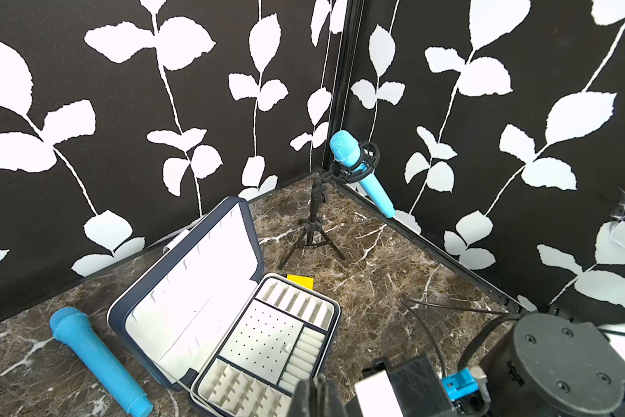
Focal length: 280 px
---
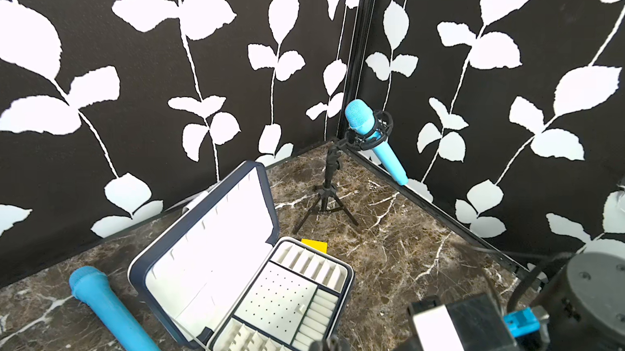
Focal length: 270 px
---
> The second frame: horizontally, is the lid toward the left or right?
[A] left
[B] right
A
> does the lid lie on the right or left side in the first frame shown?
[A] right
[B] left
B
